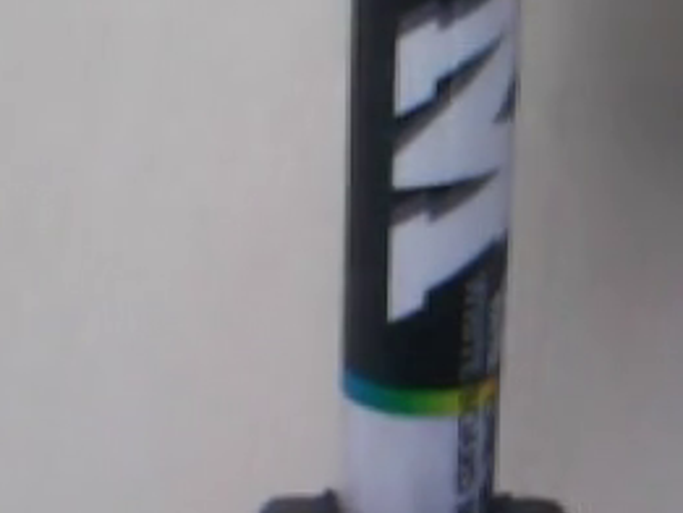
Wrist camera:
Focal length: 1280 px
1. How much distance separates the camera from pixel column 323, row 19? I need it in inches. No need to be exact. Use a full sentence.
Along the camera's viewing axis, pixel column 323, row 19 is 6 in out.
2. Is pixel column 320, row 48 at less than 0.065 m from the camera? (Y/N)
N
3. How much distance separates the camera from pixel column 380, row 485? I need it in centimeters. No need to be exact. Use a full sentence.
Measured from the camera, pixel column 380, row 485 is 10 cm away.
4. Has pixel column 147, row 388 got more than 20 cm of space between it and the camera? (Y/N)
N
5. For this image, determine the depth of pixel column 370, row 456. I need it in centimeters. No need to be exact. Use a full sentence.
From the lens, pixel column 370, row 456 is about 10 cm away.
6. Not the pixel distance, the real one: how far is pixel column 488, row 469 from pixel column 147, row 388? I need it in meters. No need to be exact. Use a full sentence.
A straight line from pixel column 488, row 469 to pixel column 147, row 388 would be 0.08 m long.
